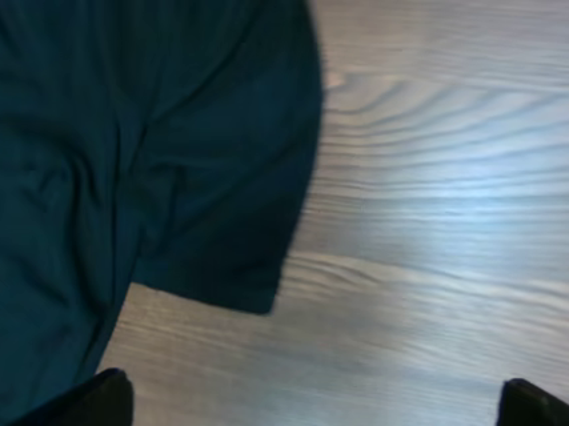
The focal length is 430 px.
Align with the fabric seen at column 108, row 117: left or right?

left

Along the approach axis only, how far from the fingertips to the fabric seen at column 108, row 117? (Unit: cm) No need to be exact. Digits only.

24

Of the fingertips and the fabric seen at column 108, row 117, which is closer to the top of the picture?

the fabric seen at column 108, row 117

